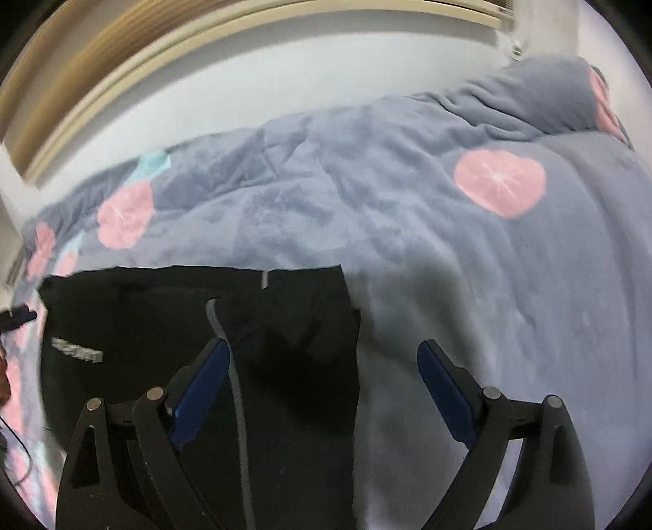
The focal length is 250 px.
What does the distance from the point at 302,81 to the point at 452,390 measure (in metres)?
0.512

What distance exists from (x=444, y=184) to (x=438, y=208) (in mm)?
43

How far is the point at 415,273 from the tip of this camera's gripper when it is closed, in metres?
0.143

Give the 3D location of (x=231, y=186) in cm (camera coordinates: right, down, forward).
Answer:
(-14.3, -13.4, 35.6)

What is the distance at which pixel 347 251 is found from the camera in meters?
0.269

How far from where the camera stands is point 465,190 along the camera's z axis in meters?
0.261

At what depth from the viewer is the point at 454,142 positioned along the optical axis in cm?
28.9

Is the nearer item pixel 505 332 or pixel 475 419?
pixel 475 419

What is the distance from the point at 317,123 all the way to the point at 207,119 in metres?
0.248

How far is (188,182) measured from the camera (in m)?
0.363

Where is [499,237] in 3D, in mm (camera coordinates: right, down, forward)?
(189, -39, 221)

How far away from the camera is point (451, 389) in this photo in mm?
77

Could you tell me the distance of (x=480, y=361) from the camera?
18.0 cm

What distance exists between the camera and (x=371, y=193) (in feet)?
0.983

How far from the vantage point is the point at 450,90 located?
31.7 centimetres

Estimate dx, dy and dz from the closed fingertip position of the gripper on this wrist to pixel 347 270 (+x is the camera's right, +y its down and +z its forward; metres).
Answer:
(0.023, -0.039, 0.128)

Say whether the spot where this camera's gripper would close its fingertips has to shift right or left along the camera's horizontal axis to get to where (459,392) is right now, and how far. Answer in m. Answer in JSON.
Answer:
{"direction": "right", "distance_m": 0.047}

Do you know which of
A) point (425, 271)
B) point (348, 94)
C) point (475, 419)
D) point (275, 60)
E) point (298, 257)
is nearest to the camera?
point (475, 419)

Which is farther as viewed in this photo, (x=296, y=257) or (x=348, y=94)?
(x=348, y=94)

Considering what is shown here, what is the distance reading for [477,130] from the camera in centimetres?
27.8

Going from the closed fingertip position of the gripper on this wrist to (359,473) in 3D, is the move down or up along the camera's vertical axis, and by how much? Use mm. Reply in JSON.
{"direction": "down", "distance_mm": 134}

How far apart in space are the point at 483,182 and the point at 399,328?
210 millimetres

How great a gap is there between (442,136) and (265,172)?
0.270 metres

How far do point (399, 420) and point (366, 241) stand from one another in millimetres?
185

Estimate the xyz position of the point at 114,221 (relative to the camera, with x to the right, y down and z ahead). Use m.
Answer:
(-0.447, -0.110, 0.388)

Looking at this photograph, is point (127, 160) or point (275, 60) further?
point (127, 160)

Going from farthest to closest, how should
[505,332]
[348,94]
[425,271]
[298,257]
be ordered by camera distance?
[348,94] > [298,257] > [425,271] > [505,332]
